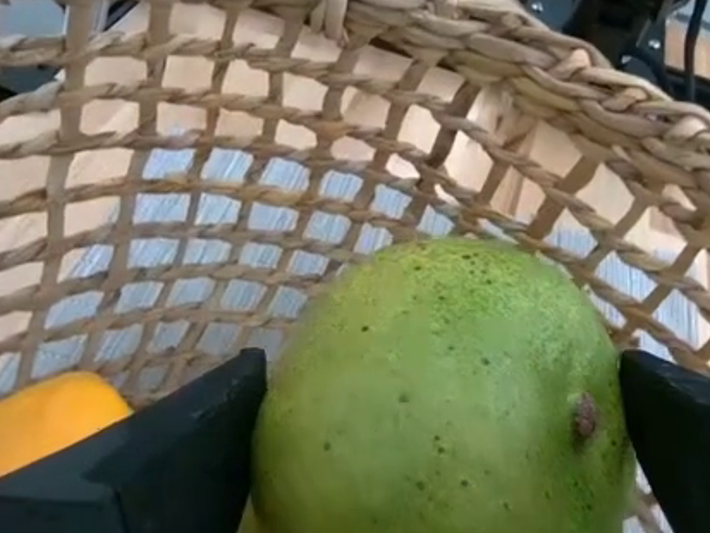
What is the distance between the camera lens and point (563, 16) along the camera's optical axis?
16.07 inches

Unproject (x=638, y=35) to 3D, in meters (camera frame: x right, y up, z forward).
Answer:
(0.207, 0.169, 0.390)

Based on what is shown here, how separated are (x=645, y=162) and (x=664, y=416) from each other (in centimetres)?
10.1

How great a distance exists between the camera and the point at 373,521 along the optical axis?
0.075m

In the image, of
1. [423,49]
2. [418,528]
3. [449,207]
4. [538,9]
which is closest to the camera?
[418,528]

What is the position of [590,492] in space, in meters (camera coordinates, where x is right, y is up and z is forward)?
(0.036, -0.035, 0.081)

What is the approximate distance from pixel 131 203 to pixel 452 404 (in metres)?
0.195

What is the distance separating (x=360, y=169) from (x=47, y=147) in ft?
0.368

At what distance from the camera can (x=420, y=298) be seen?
3.37 inches

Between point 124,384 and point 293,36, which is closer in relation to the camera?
point 293,36

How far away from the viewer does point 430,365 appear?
7.9 cm

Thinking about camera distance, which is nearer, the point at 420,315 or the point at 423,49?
the point at 420,315

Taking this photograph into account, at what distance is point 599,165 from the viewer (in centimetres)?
17.6

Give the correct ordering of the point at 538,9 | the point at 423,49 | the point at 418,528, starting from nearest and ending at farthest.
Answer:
the point at 418,528, the point at 423,49, the point at 538,9

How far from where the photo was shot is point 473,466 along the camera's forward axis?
74 mm

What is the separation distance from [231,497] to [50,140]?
16.2 cm

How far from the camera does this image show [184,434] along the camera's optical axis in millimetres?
74

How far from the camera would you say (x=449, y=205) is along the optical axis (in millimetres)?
229

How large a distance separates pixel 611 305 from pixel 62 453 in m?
0.191

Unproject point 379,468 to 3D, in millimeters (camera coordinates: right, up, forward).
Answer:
(3, -28, 75)

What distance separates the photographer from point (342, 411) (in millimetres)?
79

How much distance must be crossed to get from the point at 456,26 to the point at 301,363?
126 mm

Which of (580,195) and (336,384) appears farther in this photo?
(580,195)
